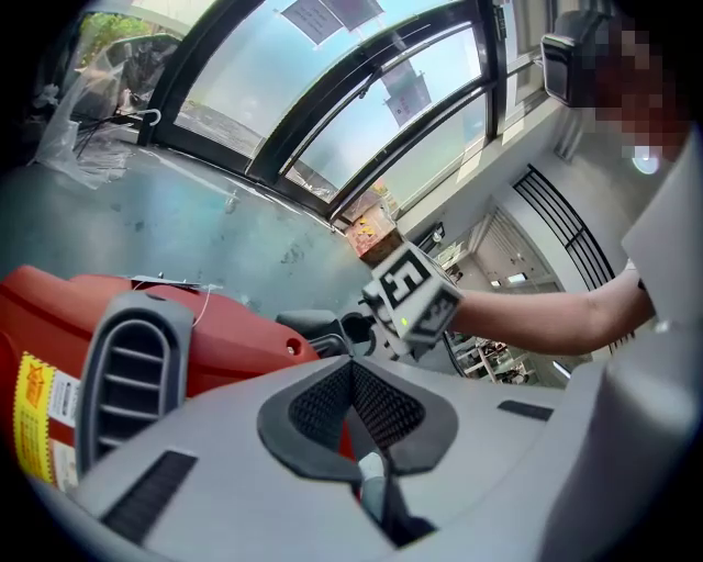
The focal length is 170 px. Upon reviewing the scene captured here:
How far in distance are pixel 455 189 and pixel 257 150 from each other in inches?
90.85

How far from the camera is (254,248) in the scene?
72.1cm

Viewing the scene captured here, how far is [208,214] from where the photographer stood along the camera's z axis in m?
0.59

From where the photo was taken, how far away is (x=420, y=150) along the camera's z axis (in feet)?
4.86

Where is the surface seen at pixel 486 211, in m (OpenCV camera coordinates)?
(3.055, -1.587, 2.962)

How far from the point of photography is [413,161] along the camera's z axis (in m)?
1.59

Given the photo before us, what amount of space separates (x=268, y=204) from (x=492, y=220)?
5.01m

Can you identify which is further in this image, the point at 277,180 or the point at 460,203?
the point at 460,203

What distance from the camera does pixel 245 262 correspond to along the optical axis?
2.088 feet

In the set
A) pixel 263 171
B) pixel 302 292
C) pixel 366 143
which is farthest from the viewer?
pixel 366 143

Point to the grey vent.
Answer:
[132, 368]

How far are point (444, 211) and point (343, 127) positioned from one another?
6.150 ft

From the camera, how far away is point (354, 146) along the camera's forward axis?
116.8cm

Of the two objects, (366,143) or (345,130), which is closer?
(345,130)

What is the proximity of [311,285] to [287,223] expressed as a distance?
528 mm

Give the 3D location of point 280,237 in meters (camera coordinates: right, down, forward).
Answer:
(-0.423, -0.265, 0.939)

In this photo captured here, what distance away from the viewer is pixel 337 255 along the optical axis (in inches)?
55.53

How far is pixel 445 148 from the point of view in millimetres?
1548
